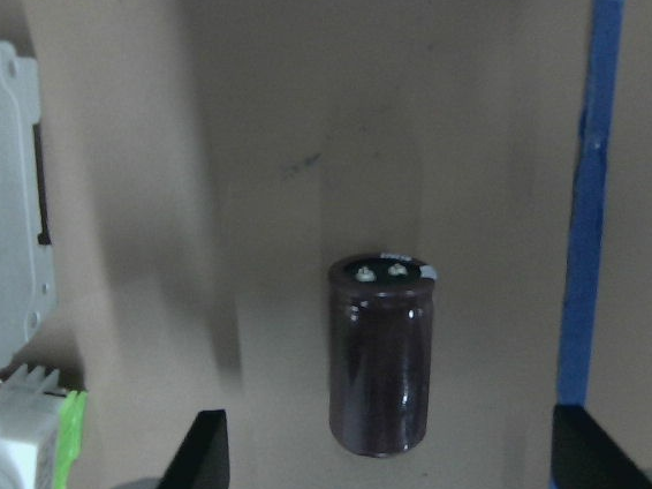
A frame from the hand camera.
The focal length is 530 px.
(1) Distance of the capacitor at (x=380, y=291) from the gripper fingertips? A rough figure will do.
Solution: 2 in
